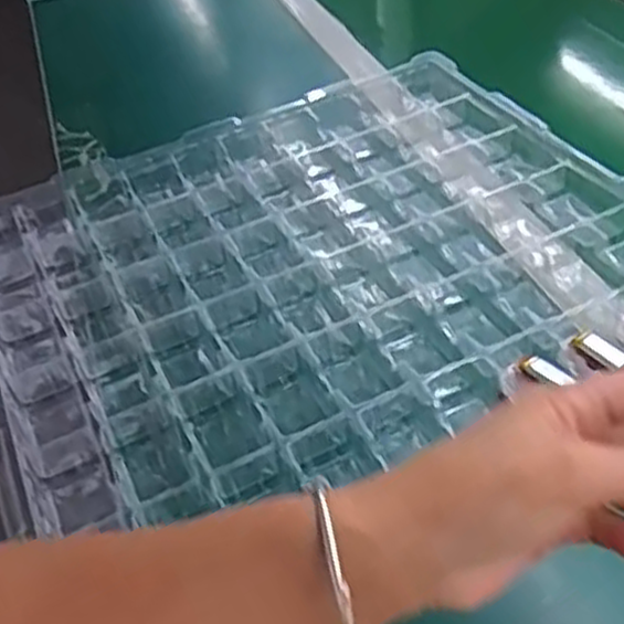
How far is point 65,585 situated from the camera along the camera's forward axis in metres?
0.30

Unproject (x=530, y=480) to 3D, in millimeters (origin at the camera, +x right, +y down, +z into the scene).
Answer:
(72, 56, 282)

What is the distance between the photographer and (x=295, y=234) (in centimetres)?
66.9

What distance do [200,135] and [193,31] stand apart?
1.770 ft

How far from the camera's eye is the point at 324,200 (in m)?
0.67

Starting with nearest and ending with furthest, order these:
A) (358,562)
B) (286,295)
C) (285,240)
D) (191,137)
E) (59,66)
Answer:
(358,562)
(286,295)
(285,240)
(191,137)
(59,66)

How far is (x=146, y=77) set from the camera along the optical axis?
126.6 centimetres

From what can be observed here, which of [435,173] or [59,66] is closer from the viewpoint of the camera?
[435,173]

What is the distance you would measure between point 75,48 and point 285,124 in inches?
23.23

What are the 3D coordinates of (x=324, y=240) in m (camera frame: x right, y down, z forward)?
(0.010, -0.056, 0.670)

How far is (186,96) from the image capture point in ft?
4.33

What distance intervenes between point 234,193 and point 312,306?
6.34 inches

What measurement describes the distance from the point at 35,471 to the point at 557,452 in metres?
0.34

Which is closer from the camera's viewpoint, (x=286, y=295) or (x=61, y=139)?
(x=286, y=295)

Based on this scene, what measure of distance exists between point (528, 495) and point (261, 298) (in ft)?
1.12

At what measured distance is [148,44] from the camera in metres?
1.23

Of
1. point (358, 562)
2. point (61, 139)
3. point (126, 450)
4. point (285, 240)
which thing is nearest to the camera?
point (358, 562)

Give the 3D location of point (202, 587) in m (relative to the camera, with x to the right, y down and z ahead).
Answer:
(-0.037, 0.094, 0.299)

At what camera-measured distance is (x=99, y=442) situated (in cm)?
50.2

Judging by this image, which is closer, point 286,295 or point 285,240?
point 286,295

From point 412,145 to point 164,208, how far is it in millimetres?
219

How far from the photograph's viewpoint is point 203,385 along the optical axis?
0.53 m

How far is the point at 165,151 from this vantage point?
0.74 m
